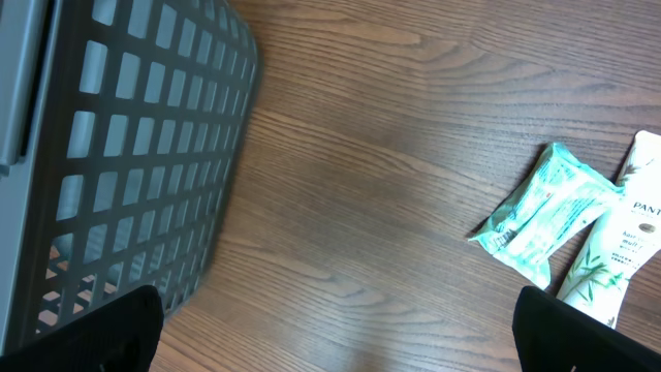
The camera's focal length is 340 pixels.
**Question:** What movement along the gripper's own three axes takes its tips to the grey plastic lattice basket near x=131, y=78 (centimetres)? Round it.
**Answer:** left: 12; up: 4; forward: 13

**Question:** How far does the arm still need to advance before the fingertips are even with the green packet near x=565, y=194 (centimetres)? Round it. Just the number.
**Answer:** 21

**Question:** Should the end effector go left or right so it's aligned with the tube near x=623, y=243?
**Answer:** right

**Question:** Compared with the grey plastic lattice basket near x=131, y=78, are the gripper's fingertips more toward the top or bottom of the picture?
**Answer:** bottom

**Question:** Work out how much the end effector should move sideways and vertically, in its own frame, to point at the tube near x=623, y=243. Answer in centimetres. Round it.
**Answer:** right: 27; down: 11

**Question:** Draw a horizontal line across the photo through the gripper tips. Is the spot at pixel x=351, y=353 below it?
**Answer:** yes

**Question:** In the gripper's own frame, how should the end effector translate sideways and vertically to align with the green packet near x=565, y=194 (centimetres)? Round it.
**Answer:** right: 22; down: 7

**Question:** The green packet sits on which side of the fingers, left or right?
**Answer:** right

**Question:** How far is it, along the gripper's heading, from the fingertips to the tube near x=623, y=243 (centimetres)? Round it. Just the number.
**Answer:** 19

